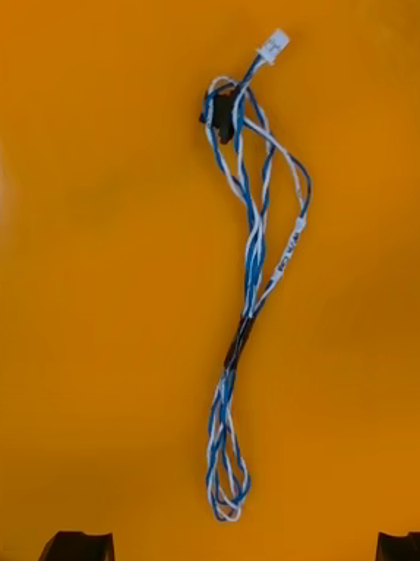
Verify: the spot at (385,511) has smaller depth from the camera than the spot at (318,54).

no

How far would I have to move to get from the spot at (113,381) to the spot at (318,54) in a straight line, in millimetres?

about 116 mm

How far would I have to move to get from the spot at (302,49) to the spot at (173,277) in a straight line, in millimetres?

about 75 mm

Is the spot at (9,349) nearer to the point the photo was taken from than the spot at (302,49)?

no

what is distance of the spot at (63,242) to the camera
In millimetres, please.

about 174 mm

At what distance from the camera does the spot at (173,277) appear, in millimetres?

about 176 mm

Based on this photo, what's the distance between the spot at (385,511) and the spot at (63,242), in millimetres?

about 144 mm

